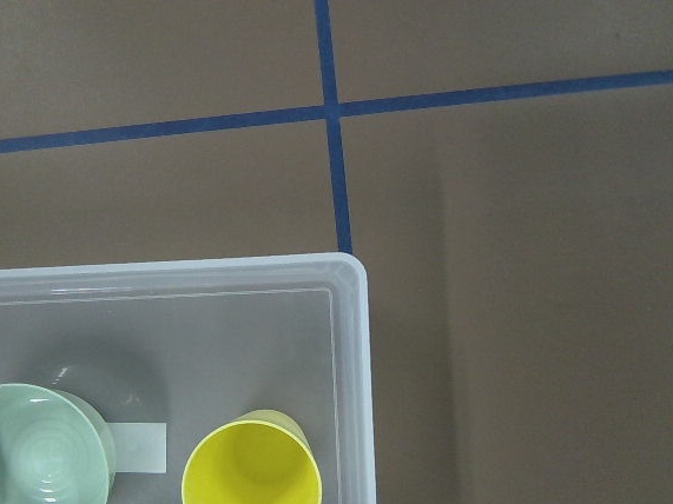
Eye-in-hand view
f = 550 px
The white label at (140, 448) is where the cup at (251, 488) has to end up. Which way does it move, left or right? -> left
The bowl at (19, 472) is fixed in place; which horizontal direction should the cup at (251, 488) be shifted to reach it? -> left
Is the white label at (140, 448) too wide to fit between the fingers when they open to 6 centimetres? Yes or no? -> no
